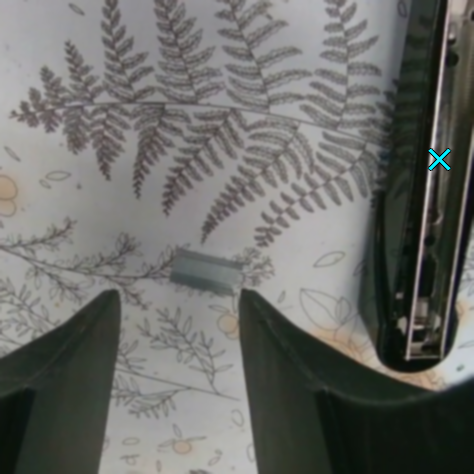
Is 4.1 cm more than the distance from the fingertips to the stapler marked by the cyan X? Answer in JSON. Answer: {"value": false}
